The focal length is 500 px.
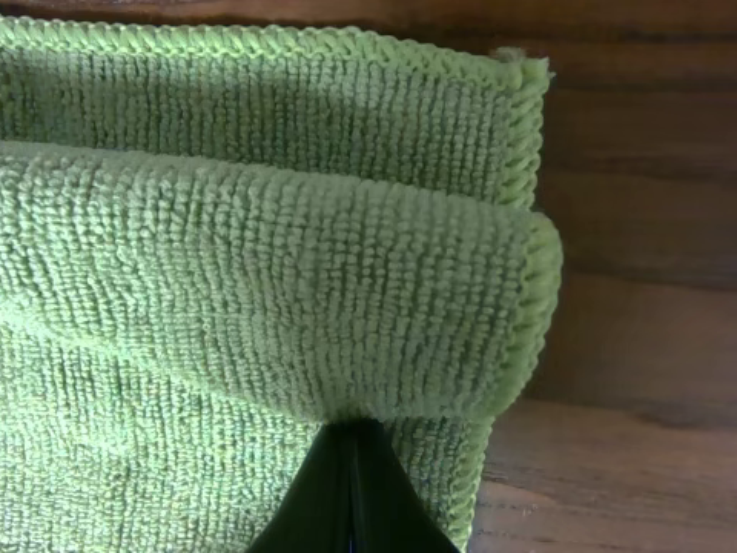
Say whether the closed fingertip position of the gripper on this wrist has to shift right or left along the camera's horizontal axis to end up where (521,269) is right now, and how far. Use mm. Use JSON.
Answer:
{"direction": "right", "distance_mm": 26}

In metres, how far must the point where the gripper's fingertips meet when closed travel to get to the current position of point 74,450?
0.06

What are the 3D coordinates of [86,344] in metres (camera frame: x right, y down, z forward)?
(-0.051, 0.012, 0.087)

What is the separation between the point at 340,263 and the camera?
2.85 inches

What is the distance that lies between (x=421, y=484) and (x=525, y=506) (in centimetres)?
2.3

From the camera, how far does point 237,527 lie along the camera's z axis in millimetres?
105

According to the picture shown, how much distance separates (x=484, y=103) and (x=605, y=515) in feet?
0.26

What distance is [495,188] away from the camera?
0.08m

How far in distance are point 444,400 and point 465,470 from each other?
0.02 meters

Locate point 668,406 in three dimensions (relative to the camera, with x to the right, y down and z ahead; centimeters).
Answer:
(5.2, 2.2, 8.8)

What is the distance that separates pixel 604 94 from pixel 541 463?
6.5cm

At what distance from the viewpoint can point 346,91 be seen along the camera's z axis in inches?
3.01

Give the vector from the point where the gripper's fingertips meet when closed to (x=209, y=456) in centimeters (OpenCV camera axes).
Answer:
(-2.7, 0.2, 0.5)

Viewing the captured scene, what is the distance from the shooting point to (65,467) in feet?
0.35

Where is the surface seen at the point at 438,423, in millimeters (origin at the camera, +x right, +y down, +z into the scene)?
(12, 26, 88)

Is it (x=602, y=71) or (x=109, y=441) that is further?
(x=109, y=441)

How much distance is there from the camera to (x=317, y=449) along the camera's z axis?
0.08m

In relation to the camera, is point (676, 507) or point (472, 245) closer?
point (472, 245)

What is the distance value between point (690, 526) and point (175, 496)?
0.335ft

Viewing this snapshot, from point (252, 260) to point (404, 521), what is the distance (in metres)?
0.04

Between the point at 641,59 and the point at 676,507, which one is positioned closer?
the point at 641,59

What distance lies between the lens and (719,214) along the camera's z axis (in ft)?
0.25

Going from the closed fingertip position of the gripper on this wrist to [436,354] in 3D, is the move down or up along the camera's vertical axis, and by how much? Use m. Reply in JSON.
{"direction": "up", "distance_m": 0.023}

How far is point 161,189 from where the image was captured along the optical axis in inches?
2.87

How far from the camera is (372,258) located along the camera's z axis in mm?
72
